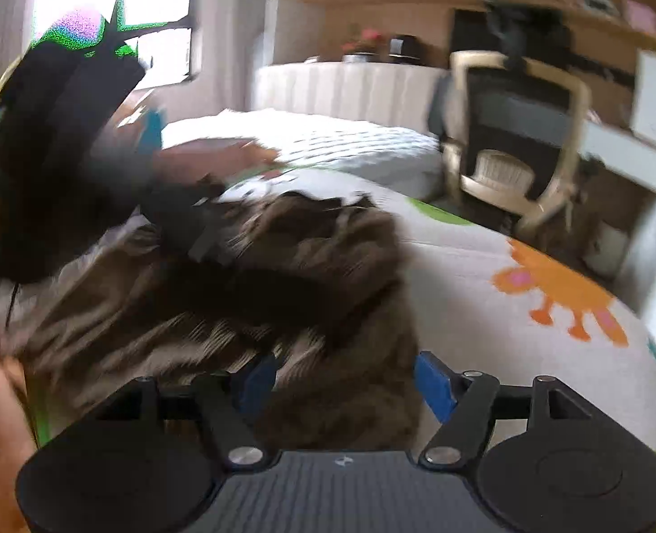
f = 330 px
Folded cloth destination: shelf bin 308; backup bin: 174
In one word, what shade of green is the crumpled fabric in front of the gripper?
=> Brown
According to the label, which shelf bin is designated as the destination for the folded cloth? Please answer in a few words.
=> Shelf bin 308
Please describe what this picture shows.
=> A gripper with blue-tipped fingers is positioned before a crumpled brown cloth on a white surface with a colorful printed pattern, with a bed and a chair in the background.
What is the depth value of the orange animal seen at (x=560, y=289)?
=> Close to 33.9 centimetres.
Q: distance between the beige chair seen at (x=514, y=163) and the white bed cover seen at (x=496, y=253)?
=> My estimate is 72.4 centimetres.
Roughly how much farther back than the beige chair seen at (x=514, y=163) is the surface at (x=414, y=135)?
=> Depth difference is 37.2 centimetres.
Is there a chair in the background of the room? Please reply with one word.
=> Yes
